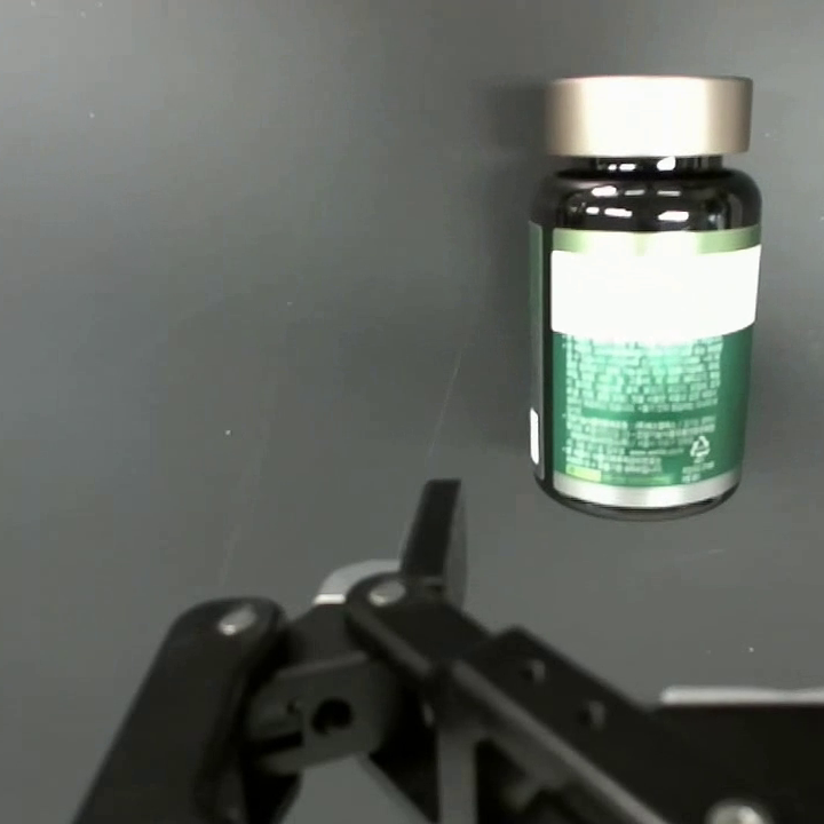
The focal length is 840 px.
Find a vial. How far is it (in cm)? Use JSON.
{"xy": [643, 219], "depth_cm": 21.2}
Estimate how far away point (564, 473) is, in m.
0.24
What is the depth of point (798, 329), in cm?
28.1
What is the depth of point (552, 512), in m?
0.30
